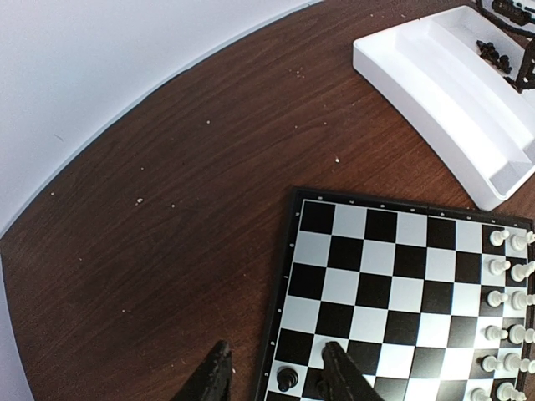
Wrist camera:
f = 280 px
Measured left/right from the fingertips, the white tray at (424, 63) sits 0.21 meters right.
To line up on the black pawn at (287, 378), the camera view shows the gripper should go down.
The forward distance from the fingertips along the tool axis to the small pawn at (496, 298) is 0.09 meters.
From the hand's current position, the small pawn at (496, 298) is to the right.
For pointing at the white tray, the required shift in the wrist image is up.
Depth-wise, along the approach, the black pawn at (287, 378) lies in front of the fingers by 0.08 meters.
